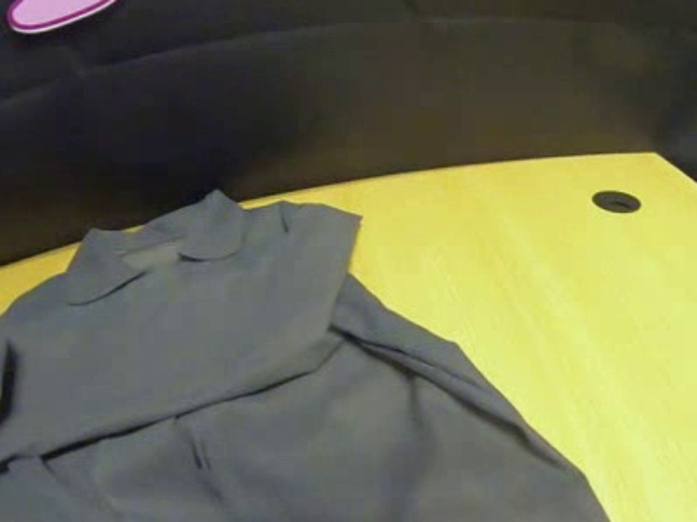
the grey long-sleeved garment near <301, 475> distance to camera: 309 millimetres
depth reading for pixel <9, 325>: 530 millimetres
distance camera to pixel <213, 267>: 567 millimetres
